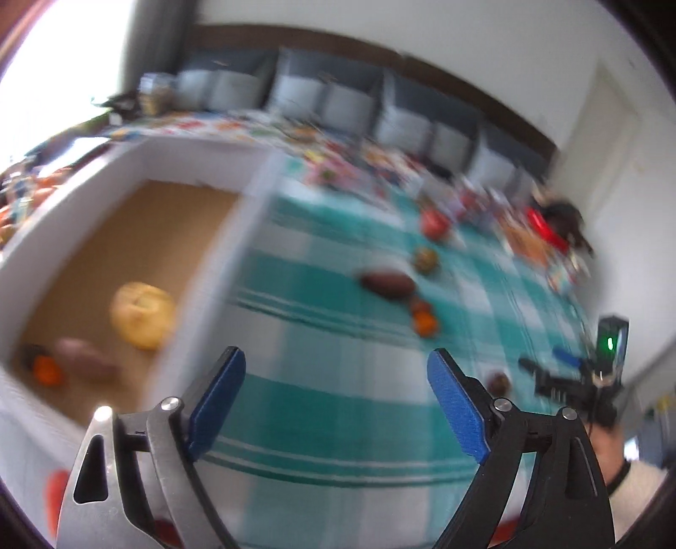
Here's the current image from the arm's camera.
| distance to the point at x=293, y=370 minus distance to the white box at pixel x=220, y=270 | 2.6 inches |
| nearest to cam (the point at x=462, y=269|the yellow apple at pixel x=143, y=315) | the yellow apple at pixel x=143, y=315 |
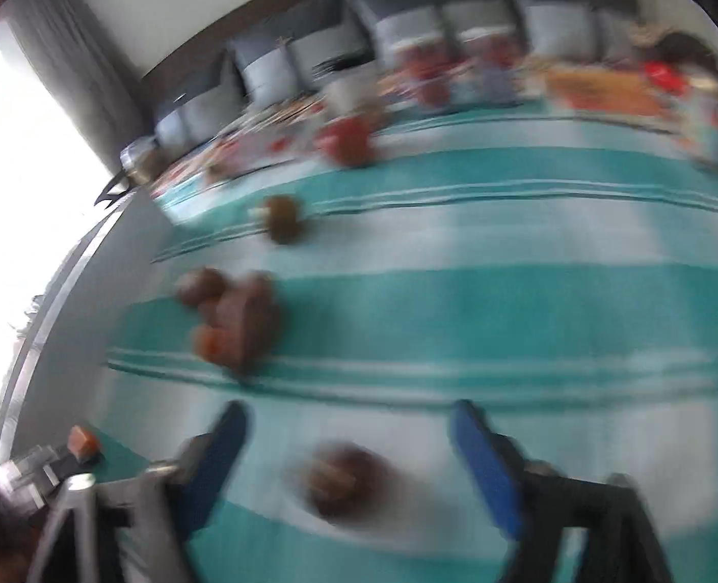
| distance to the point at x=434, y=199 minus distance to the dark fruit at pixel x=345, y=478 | 5.3 inches |
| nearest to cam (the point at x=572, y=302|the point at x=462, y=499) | the point at x=462, y=499 |
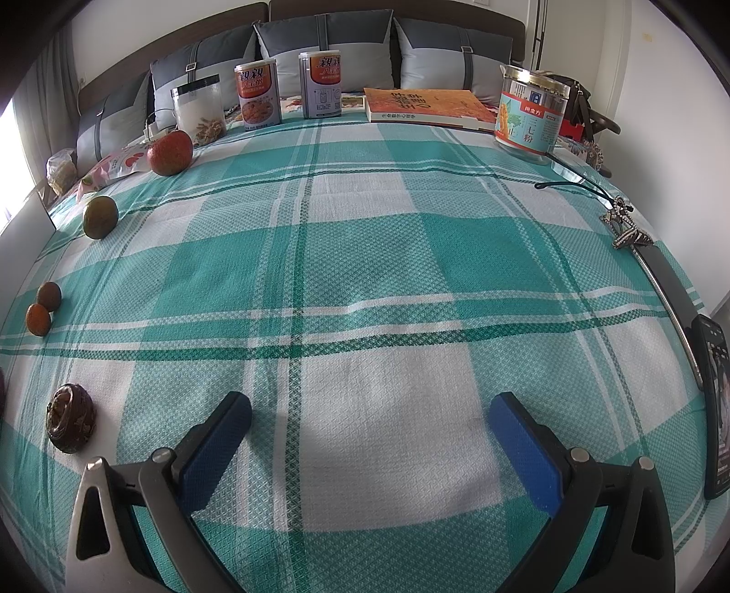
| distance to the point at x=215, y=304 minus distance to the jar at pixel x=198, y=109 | -5.9 inches |
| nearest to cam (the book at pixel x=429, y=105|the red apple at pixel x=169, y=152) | the red apple |
